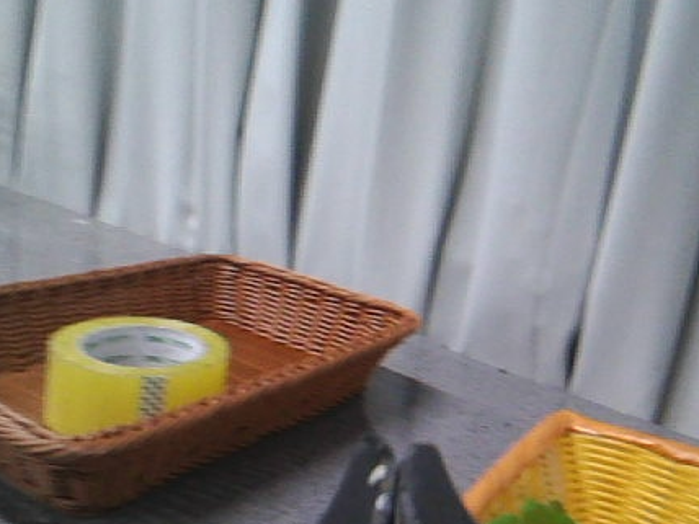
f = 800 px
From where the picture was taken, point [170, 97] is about 0.970 meters away.
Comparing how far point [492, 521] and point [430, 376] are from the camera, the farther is point [430, 376].
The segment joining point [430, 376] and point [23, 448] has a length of 0.383 meters.
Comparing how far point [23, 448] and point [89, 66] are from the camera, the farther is point [89, 66].
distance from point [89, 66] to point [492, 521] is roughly 0.874 meters
